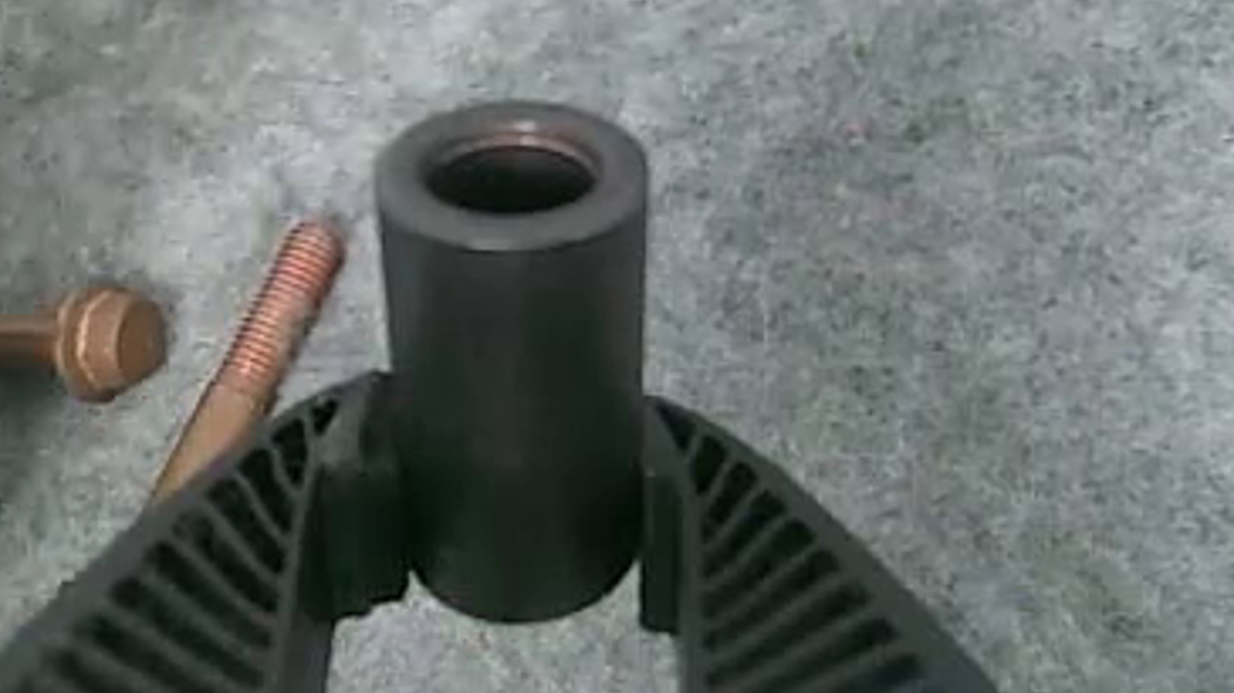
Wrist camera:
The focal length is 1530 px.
0.3 inches wide hole, the black sleeve near (512,299) pass or not
Write 1 for yes and 0 for no.
Answer: 0
From this vantage point, how far off is the black sleeve near (512,299)? Roughly is fine.
Answer: 4 inches or so.
